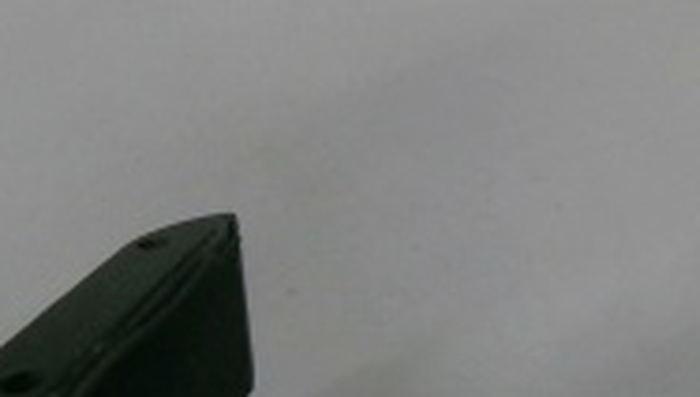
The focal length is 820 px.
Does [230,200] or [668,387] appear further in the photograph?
[230,200]

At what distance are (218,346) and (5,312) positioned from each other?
0.207 feet

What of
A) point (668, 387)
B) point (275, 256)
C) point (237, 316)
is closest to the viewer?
point (237, 316)

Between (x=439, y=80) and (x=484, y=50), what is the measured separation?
1.2 centimetres

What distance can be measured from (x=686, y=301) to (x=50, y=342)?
96 millimetres

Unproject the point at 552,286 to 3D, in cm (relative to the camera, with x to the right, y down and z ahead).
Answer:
(3.4, 1.5, 13.2)

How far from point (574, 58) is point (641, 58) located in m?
0.014

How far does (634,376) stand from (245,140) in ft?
0.266

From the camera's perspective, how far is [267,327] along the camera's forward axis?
13.5 cm

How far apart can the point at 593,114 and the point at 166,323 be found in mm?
99

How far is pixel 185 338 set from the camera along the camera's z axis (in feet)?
0.273

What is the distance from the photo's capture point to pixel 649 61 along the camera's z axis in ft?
0.510

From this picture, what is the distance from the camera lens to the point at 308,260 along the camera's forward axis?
5.52 inches

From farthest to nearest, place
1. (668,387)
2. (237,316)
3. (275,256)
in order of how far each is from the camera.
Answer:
(275,256)
(668,387)
(237,316)

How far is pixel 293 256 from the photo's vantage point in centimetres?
14.1

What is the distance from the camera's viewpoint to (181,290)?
0.082m

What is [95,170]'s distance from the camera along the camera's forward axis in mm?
156

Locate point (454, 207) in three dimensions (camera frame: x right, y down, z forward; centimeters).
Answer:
(1.9, 0.2, 14.2)

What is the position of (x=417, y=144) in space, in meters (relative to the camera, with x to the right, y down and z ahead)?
(0.013, -0.010, 0.151)

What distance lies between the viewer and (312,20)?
17.1 cm

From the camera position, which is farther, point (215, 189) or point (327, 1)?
point (327, 1)

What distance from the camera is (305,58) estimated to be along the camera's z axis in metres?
0.165

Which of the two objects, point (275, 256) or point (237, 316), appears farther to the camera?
point (275, 256)
